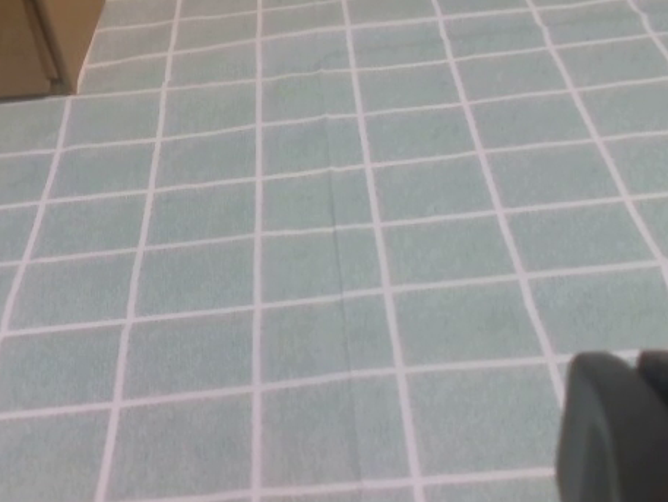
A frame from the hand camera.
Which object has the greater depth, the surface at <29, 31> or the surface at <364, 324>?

the surface at <29, 31>

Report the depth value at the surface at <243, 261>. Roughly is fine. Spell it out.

thirty-one centimetres

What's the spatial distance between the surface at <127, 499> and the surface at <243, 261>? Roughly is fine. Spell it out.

ten centimetres

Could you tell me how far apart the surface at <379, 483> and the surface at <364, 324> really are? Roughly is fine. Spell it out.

six centimetres

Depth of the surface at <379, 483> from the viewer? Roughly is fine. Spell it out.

twenty-four centimetres

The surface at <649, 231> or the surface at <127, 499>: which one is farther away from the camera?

the surface at <649, 231>

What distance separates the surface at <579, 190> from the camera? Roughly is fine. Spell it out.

thirty-two centimetres

